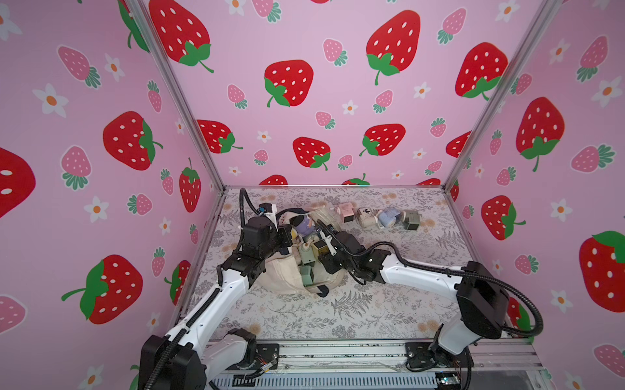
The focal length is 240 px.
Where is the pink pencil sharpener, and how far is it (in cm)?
(346, 208), 107.6 cm
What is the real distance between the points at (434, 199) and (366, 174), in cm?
36.4
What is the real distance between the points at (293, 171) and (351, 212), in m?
0.360
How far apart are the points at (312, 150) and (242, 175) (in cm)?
39.4
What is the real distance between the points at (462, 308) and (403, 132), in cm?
79.2
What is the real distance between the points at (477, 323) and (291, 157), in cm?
94.0
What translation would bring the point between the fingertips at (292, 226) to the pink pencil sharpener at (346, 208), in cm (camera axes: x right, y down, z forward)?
21.5, -6.3, 26.0
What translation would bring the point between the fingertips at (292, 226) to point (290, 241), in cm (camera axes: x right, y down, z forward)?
0.9, 3.8, -10.1
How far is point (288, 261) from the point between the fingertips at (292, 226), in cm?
12.4
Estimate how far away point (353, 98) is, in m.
0.931
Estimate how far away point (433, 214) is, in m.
1.130
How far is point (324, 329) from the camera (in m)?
0.812
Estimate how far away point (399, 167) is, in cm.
119.7
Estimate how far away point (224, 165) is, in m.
1.167
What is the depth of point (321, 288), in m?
0.815
